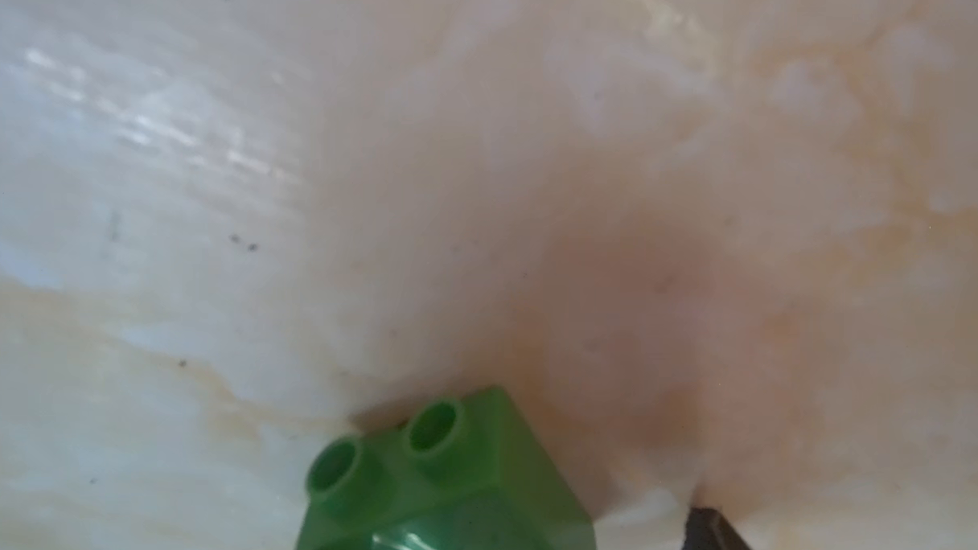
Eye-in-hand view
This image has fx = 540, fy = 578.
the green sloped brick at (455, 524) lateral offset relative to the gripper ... 0.4 inches left.
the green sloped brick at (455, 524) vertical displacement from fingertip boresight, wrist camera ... 1.0 inches up.
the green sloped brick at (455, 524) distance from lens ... 2.8 inches.
